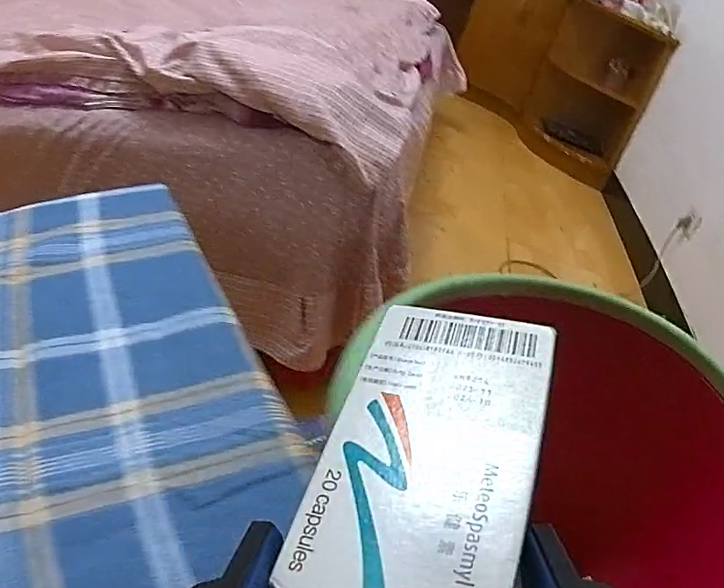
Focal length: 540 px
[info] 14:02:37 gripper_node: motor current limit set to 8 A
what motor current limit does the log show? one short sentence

the motor current limit is 8 A.

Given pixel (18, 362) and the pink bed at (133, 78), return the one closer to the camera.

pixel (18, 362)

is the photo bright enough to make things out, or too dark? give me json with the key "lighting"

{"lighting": "bright enough"}

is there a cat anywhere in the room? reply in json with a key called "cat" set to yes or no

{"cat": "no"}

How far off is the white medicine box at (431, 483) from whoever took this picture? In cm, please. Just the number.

11.0

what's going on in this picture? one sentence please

a gripper is holding a white medicine box over a red and green round container, with a blue plaid cloth on the left and a pink-covered bed behind.

